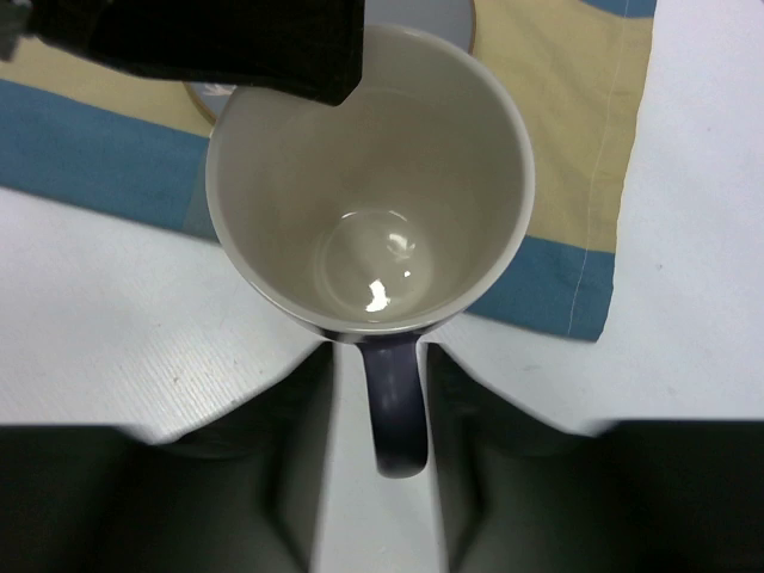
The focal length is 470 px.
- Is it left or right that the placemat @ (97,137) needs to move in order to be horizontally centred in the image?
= right
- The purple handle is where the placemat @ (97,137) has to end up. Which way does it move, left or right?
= right
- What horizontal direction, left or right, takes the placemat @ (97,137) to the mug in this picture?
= right
